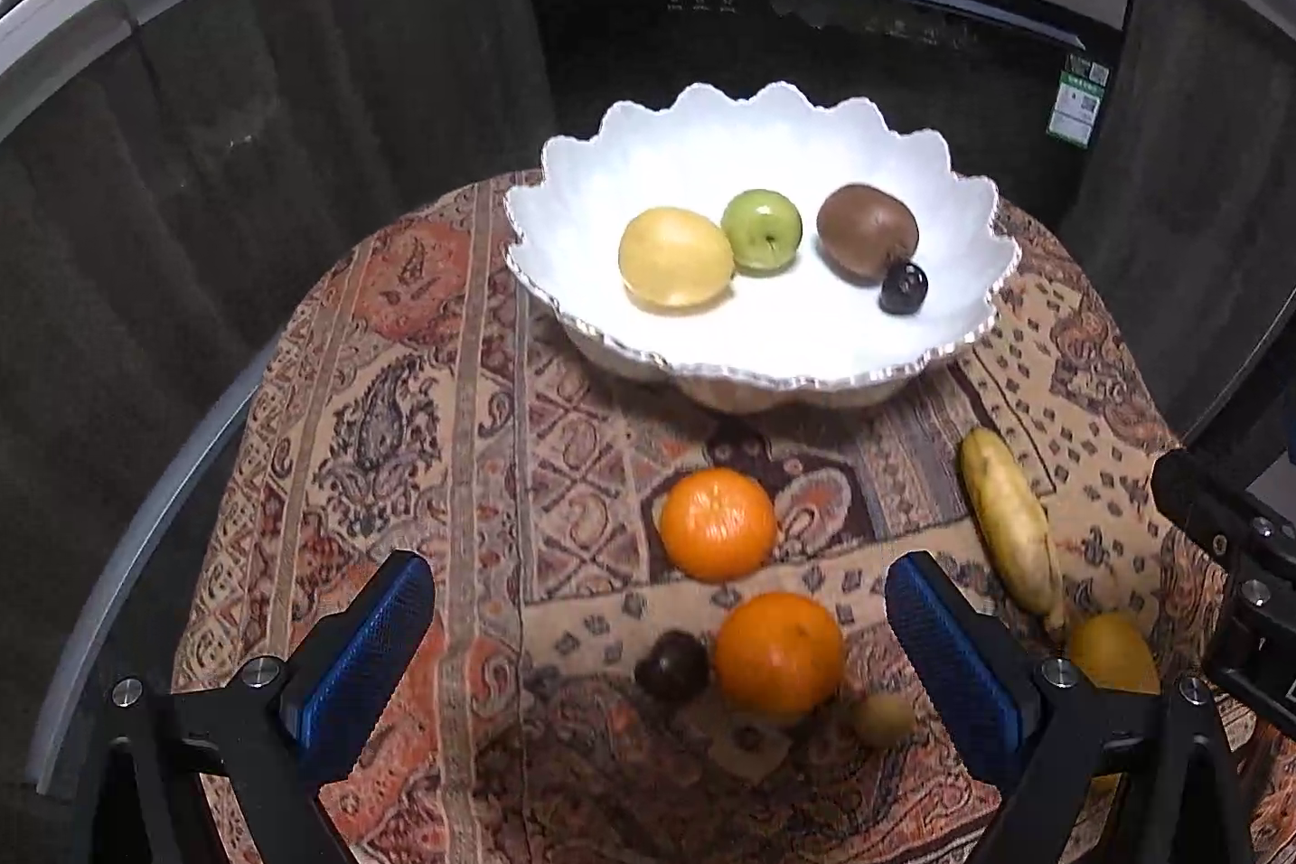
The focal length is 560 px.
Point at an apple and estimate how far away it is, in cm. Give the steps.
Pixel: (758, 222)
Endpoints: (748, 190), (780, 268)
Span in pixels = √((780 - 748)² + (268 - 190)²) = 84 px
Actual span ≈ 4.9 cm
Depth = focal length · actual span / span in pixels = 560 · 4.9 / 84 = 32.7 cm
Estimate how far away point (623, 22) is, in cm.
48.7
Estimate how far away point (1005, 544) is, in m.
0.199
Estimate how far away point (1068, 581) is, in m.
0.197
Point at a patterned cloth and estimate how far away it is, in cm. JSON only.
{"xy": [522, 802], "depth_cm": 16.7}
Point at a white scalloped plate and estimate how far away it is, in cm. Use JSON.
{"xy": [803, 333], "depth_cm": 29.7}
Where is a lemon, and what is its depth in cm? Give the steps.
Pixel: (673, 255)
Endpoints: (618, 258), (733, 258)
Span in pixels = 733 - 618 = 115 px
Actual span ≈ 6.1 cm
Depth = focal length · actual span / span in pixels = 560 · 6.1 / 115 = 29.7 cm
